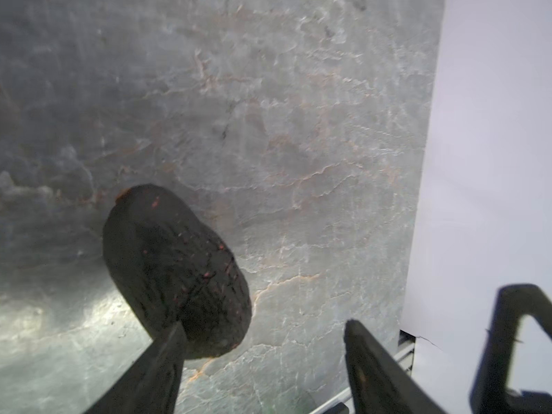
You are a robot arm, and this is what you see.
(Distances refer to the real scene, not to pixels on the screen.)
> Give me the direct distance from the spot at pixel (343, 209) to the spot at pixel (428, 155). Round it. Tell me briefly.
0.29 metres or so.
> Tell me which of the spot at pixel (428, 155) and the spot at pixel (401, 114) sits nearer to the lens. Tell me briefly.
Should be the spot at pixel (401, 114).
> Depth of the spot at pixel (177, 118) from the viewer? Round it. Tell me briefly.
About 0.13 metres from the camera.
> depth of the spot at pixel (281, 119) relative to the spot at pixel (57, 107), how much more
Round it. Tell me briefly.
0.09 metres.
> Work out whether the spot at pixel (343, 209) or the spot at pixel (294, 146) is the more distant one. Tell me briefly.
The spot at pixel (343, 209), by depth.
